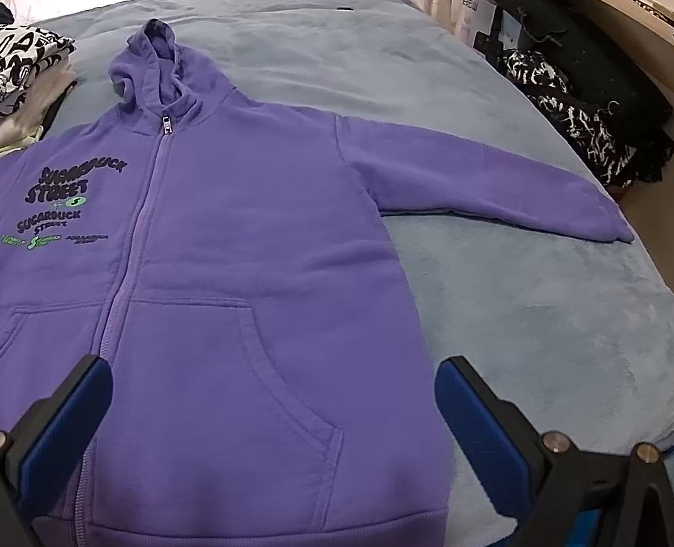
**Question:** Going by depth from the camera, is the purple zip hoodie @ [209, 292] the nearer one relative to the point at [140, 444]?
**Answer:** no

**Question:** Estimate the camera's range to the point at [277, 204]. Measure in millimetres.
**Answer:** 387 mm

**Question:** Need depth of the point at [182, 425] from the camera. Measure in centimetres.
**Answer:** 22.9 cm

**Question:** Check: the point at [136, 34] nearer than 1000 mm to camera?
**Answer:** yes

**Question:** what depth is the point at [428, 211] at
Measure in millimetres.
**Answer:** 404 mm

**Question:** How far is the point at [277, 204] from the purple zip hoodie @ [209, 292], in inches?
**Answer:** 4.9 in

